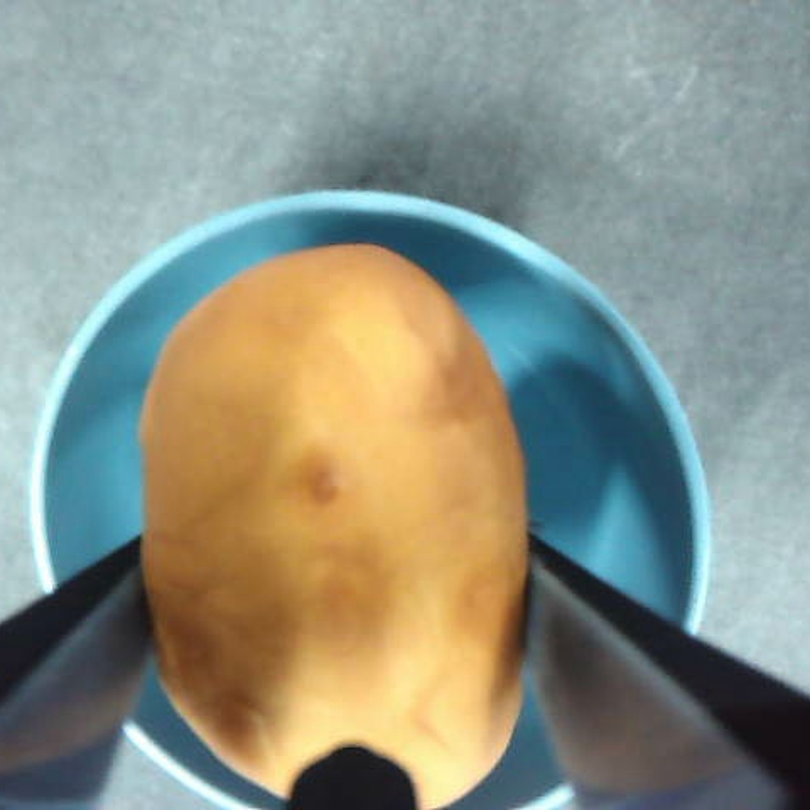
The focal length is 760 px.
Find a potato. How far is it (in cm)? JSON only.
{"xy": [334, 556], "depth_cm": 9.2}
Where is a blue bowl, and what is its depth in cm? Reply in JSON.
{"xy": [616, 476], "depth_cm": 15.0}
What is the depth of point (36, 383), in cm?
20.6
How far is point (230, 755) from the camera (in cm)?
10.3
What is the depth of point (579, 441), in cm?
16.0
